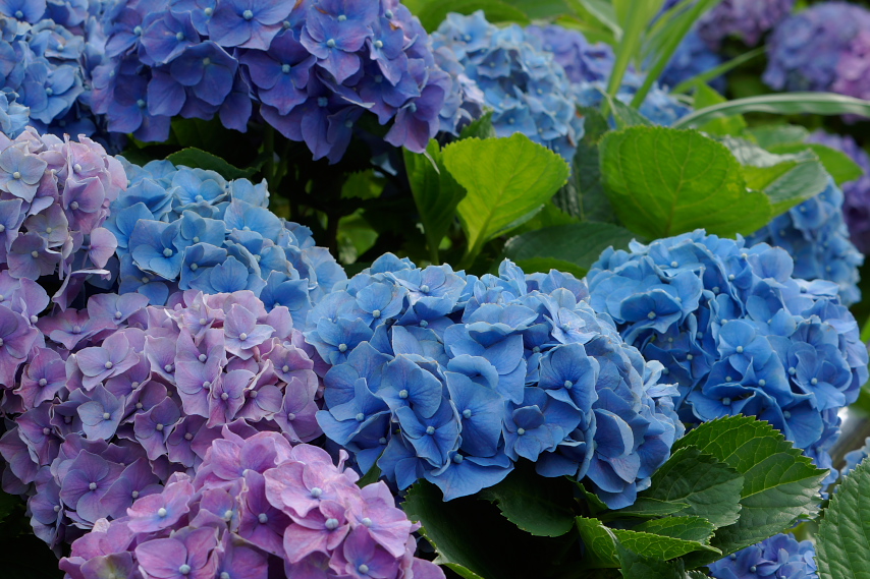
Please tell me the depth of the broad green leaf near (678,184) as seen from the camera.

I'd estimate 0.701 meters.

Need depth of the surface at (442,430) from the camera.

The surface at (442,430) sits about 0.505 meters away.

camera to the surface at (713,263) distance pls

0.602 meters from the camera.

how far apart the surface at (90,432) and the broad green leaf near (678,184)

I get 0.343 meters.

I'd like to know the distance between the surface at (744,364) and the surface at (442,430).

Somewhere around 0.155 meters.

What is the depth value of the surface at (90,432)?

Estimated at 0.509 meters.

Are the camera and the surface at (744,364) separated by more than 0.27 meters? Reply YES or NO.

YES.

